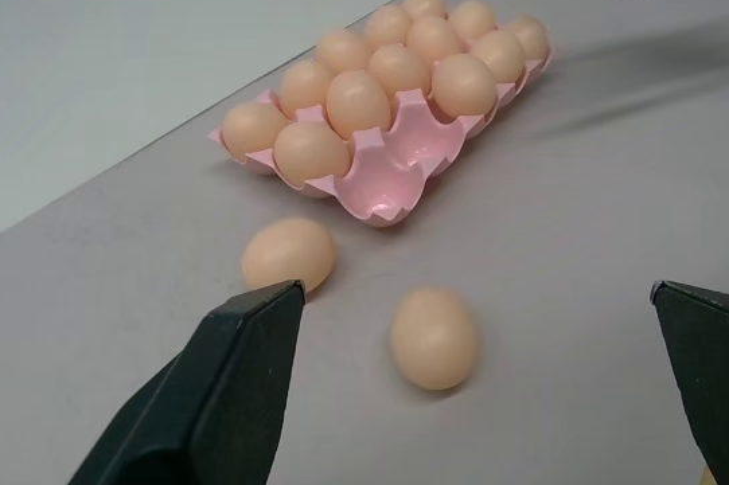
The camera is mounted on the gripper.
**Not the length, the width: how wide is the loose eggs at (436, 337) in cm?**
roughly 3.8 cm

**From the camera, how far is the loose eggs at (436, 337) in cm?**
I'd say 21.0 cm.

